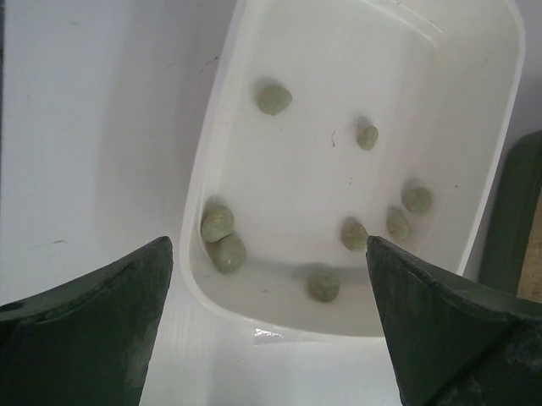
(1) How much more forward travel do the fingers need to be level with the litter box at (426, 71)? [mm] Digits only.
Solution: 275
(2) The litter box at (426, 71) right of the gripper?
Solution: Yes
